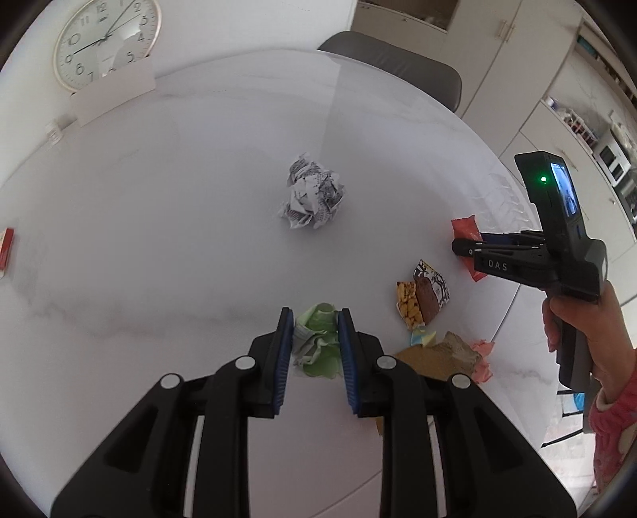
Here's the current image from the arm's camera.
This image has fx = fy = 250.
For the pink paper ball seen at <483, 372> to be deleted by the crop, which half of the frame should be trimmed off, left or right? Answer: Right.
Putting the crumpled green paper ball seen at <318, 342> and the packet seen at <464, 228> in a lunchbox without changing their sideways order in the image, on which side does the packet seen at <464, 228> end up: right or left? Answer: Right.
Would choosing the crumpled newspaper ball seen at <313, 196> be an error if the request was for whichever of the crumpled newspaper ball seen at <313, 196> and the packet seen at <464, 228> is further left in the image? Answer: No.
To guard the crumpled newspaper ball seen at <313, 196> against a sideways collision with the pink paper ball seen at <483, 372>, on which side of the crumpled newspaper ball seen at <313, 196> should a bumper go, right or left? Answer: Right.
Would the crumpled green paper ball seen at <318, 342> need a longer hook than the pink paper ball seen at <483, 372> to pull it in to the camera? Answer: No.
